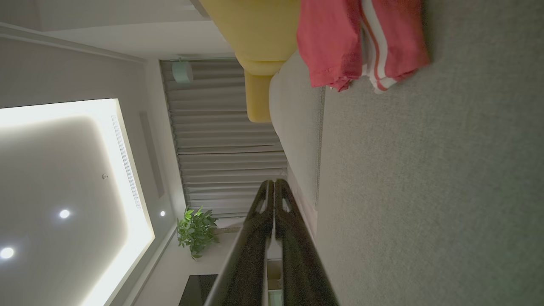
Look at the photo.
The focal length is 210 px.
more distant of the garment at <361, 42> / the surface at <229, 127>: The surface at <229, 127>.
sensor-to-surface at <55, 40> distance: 1.69 m.
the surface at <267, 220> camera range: 0.08 m.
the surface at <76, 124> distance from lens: 2.01 m.
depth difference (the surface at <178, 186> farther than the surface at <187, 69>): 1.07 m.
